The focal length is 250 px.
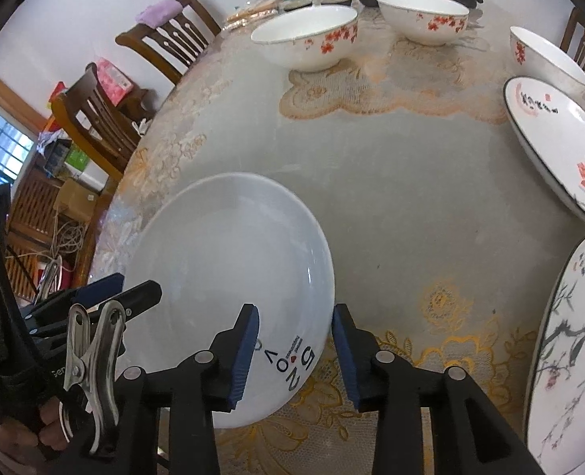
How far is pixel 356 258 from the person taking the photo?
153 mm

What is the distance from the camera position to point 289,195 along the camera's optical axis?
0.147 m

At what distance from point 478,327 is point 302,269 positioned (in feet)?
0.387

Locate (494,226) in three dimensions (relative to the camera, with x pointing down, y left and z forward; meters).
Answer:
(-0.009, -0.139, 0.127)

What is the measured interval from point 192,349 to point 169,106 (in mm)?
382

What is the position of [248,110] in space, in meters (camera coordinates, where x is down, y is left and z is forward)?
(-0.143, 0.050, 0.248)

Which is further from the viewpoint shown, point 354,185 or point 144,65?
point 144,65

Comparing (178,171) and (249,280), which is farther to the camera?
(178,171)

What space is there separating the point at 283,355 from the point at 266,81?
29.8cm

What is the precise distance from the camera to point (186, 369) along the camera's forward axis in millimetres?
67

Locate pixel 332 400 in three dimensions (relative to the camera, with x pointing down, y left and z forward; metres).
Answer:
(0.099, -0.024, 0.124)

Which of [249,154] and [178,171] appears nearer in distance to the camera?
[249,154]

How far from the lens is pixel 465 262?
0.419 ft

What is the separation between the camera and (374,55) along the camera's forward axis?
22.9cm

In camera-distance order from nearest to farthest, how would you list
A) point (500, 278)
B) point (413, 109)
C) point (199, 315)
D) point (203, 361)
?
point (203, 361) → point (500, 278) → point (199, 315) → point (413, 109)

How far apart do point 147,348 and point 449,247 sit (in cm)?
21.9

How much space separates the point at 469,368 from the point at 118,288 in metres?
0.274

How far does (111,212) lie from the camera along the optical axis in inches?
11.01

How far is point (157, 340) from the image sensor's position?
15.1 cm

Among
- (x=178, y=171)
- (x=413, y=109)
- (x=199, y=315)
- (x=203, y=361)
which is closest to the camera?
(x=203, y=361)

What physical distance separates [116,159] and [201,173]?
60.2cm

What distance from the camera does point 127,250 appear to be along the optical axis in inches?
9.24

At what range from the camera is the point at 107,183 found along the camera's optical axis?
1.222m
